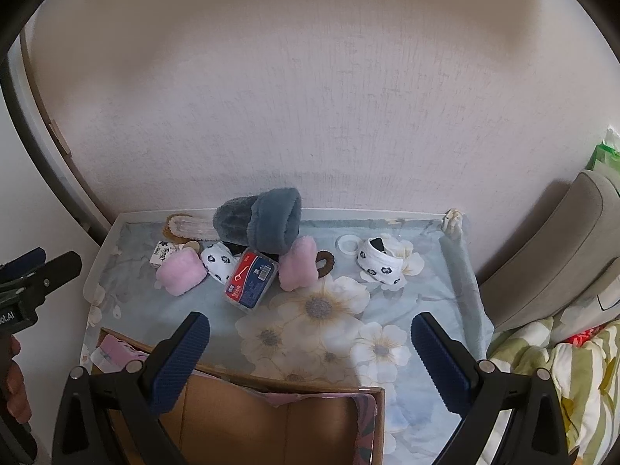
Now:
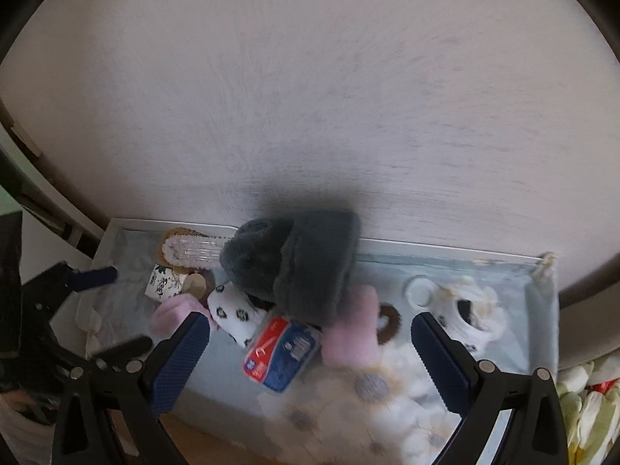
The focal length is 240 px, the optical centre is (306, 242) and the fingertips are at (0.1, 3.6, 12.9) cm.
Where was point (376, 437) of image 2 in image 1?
[328, 348]
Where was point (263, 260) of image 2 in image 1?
[240, 216]
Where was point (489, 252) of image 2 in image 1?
[400, 212]
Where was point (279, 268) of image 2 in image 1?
[250, 218]
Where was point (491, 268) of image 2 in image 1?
[405, 226]
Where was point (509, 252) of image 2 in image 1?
[417, 211]
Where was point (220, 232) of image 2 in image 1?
[208, 213]
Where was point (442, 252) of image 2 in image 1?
[361, 214]
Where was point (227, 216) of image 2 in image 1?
[214, 201]
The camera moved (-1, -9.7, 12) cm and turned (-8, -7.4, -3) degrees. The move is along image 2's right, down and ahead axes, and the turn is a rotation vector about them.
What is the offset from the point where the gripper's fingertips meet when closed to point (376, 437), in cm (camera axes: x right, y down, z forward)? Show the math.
Match in image 1: (328, 348)
Lens distortion: too large to triangulate
Depth by eye ~ 17.1 cm
Right of the camera ~ 6.9 cm
Down from the camera ~ 19.3 cm
Offset = (right, down, depth) - fingertips = (6.9, 19.3, 17.1) - (0.1, 3.6, 12.9) = (6.8, 15.7, 4.2) cm
Between the fingers? no
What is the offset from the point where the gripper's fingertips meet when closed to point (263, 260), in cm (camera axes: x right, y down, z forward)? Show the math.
Match in image 1: (240, 216)
Lens distortion: small
Corrected for the turn = (240, 216) rotated by (8, 7.4, 3) degrees = (273, 180)
Shift in y = 180 - 260 = -80 px
Pixels from centre = 180 - 242 = -62 px
Depth = (focal length * move down - pixels from centre * move ahead) / shift = (240 * (-9.7) - (-62) * 12) / (-80) = (-2328 - (-744)) / (-80) = -1584 / (-80) = 19.8 cm
Right of the camera = (x - centre x) * depth / focal length = (263 - 306) * 19.8 / 240 = -3.5 cm
Down from the camera = (y - centre y) * depth / focal length = (260 - 242) * 19.8 / 240 = 1.5 cm
Offset = (right, down, depth) - fingertips = (-3.5, 1.5, 19.8) - (0.1, 3.6, 12.9) = (-3.6, -2.1, 6.9) cm
Between the fingers? no
